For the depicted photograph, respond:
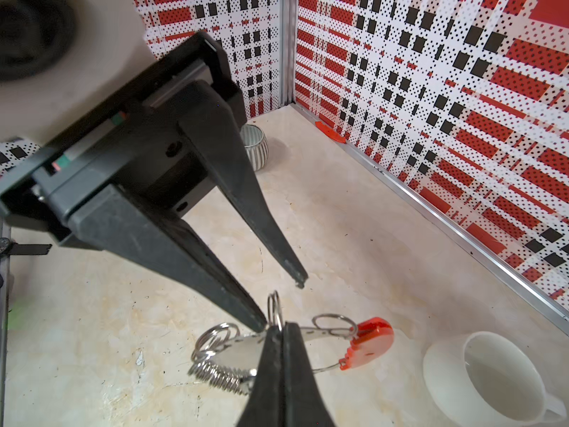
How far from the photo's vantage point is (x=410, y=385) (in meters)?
0.329

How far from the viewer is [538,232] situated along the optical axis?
16.25 inches

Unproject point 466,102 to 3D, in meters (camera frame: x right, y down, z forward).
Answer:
(0.314, -0.179, 0.411)

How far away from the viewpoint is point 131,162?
0.287 ft

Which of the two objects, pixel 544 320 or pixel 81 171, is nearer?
pixel 81 171

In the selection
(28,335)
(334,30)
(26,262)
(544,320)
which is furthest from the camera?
(334,30)

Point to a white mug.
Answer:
[484,377]

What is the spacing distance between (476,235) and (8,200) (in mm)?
650

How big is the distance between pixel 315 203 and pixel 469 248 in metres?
0.313

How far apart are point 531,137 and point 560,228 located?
14.7cm

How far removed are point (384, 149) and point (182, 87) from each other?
0.590 meters

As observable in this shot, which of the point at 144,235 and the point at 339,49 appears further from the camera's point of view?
the point at 339,49

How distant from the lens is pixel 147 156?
0.296 feet

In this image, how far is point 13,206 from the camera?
0.084 m

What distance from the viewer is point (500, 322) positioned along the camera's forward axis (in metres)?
0.379

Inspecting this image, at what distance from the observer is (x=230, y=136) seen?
0.312ft

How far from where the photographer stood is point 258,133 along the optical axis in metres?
0.543

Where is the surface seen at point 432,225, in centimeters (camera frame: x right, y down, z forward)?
(29.8, 2.2, 48.5)
